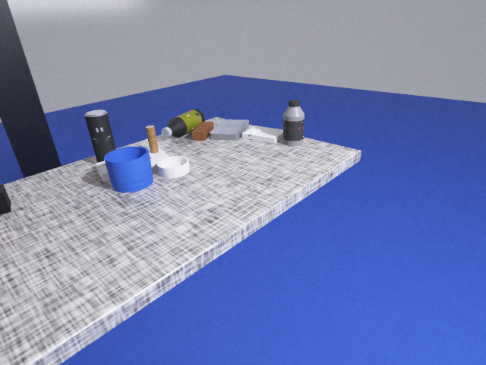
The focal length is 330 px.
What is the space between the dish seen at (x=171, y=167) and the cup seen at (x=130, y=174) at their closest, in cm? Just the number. 1.7
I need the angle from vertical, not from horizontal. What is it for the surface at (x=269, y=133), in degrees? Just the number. 89
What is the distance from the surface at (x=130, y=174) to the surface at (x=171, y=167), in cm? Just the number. 12.9
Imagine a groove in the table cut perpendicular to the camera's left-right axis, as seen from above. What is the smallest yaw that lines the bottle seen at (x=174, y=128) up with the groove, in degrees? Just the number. 29
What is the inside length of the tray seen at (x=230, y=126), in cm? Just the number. 14.2
